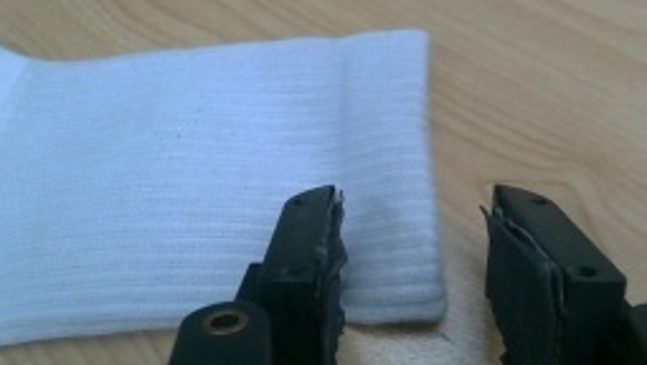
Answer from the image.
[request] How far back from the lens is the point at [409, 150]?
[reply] Approx. 12.4 cm
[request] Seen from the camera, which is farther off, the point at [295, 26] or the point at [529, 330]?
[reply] The point at [295, 26]
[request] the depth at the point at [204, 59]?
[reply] Approx. 14.5 cm
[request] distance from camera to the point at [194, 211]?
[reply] Approx. 12.4 cm
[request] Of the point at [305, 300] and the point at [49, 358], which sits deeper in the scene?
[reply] The point at [49, 358]
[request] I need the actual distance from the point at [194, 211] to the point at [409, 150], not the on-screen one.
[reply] Approx. 5.0 cm
